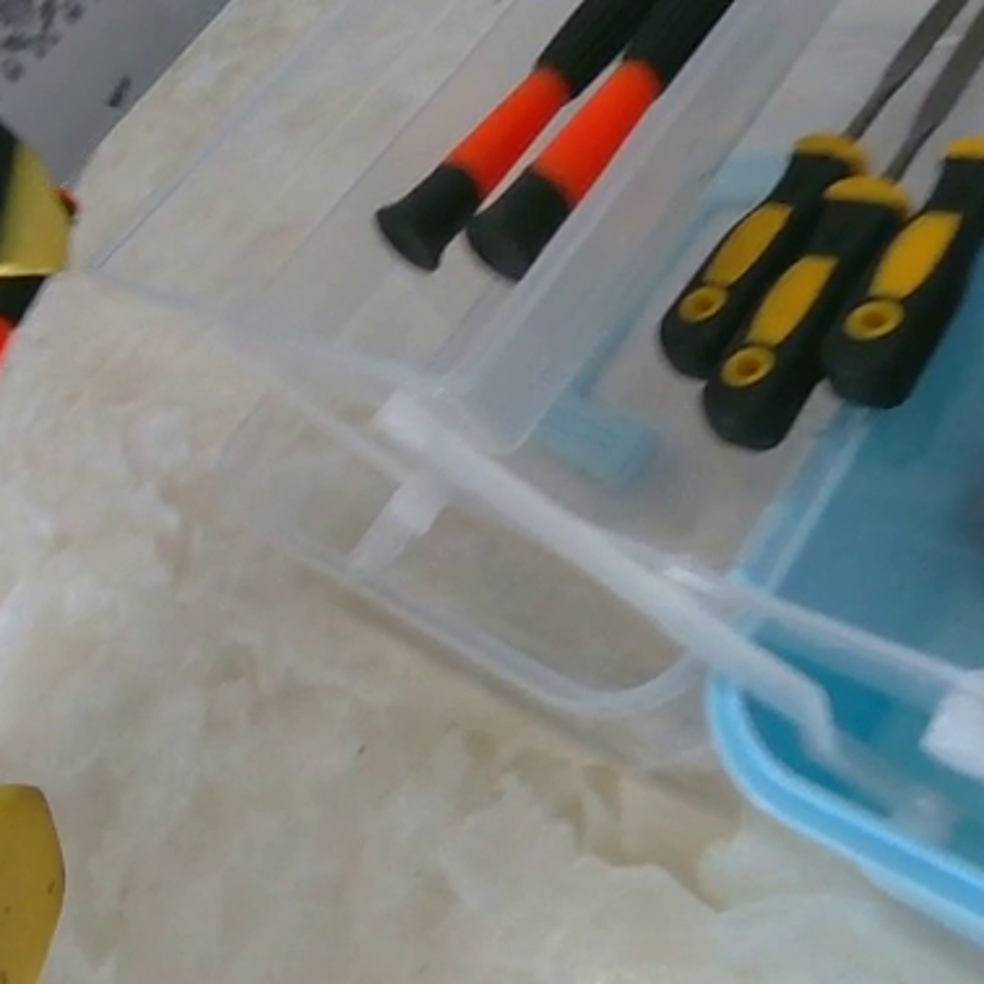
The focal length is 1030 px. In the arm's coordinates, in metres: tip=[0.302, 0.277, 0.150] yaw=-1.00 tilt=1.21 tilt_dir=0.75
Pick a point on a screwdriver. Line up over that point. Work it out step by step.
Screwdriver: pixel (524, 217)
Spot straight below the gripper: below the picture
Error right in the picture ≈ -0.007 m
Error up in the picture ≈ 0.113 m
Picture right, in the arm's axes = (cos(yaw), sin(yaw)) = (cos(-1.00), sin(-1.00)) = (0.540, -0.841)
Picture up, in the arm's axes = (-sin(yaw), cos(yaw)) = (0.841, 0.540)
Move = error right × picture right + error up × picture up = -0.007 × (0.540, -0.841) + 0.113 × (0.841, 0.540) = (0.091, 0.067) m
Target = tip + move = (0.302, 0.277) + (0.091, 0.067) = (0.393, 0.344) m
Distance to move = √(0.091² + 0.067²) = 0.113 m
Already lined up (within 0.02 m)? 0.113 ≥ 0.02, so no
